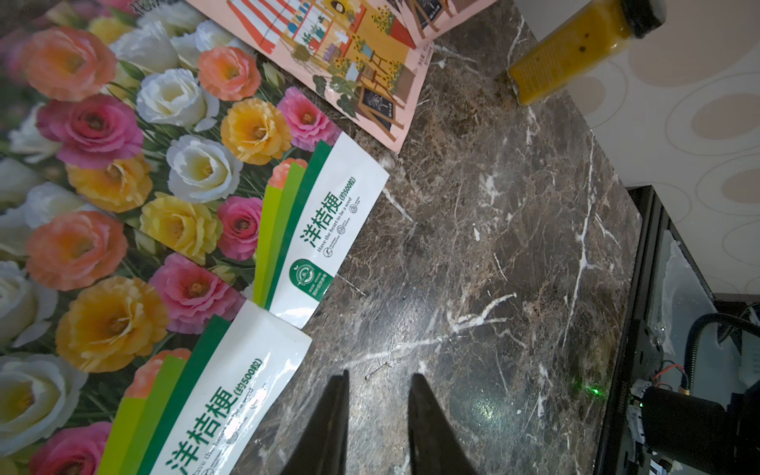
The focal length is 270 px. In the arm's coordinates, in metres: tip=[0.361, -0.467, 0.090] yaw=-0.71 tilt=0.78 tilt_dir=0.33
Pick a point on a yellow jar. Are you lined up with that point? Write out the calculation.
Yellow jar: at (600, 30)
Where the gripper would land if lowered straight down: (320, 348)
Offset right in the picture ≈ 0.190 m
Offset up in the picture ≈ 0.220 m
Picture right, in the arm's axes = (cos(yaw), sin(yaw)) = (cos(-0.71), sin(-0.71)) = (0.758, -0.652)
Picture up, in the arm's axes = (-sin(yaw), cos(yaw)) = (0.652, 0.758)
Move = offset right * picture right + offset up * picture up = 0.190 * (0.758, -0.652) + 0.220 * (0.652, 0.758) = (0.287, 0.043) m
Target = tip + move = (0.361, -0.467) + (0.287, 0.043) = (0.648, -0.424) m
Distance to move = sqrt(0.287^2 + 0.043^2) = 0.290 m
Lined up (within 0.02 m)? 0.290 >= 0.02, so no
